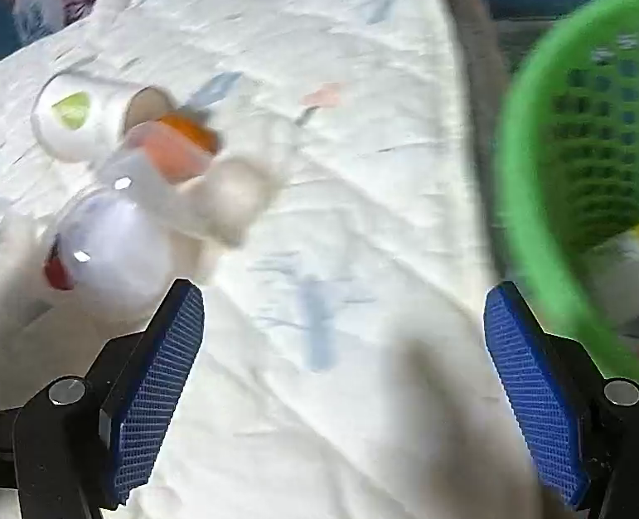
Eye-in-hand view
depth gap pixel (471, 507) vs pixel (498, 332): 1.2in
lens-to-pixel (251, 468) distance: 7.1in
pixel (384, 290) depth estimate: 7.9in
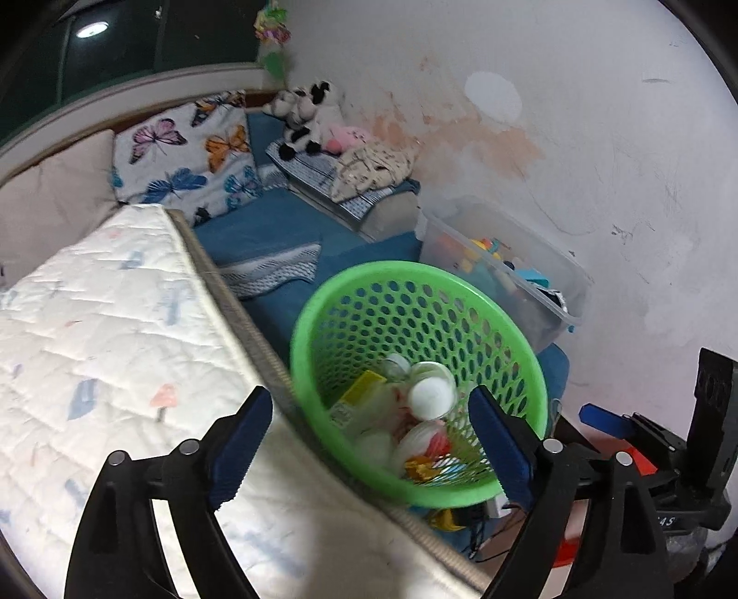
depth gap pixel (246, 147) vs pixel (305, 542): 31.6in
lens-to-pixel (354, 427) distance: 13.6in
pixel (550, 234) depth estimate: 27.2in
